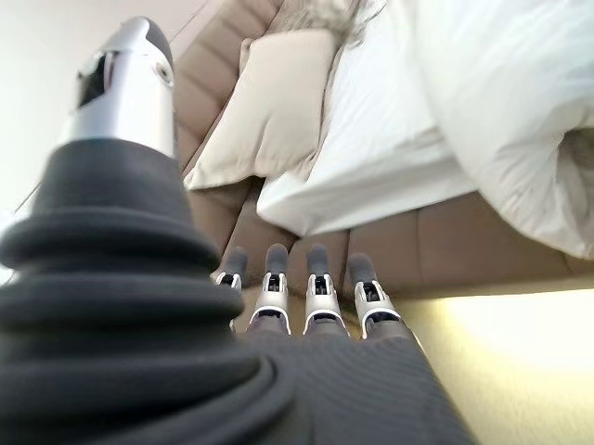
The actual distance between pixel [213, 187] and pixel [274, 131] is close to 249 mm.
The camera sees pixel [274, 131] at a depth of 757 mm.
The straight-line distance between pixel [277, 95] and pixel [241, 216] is 359 mm.
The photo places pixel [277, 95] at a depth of 801 mm.
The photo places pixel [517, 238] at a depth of 436 mm.
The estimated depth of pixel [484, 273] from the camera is 461 mm.
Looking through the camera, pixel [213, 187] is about 856 mm away.
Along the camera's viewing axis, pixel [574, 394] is 435 mm out.
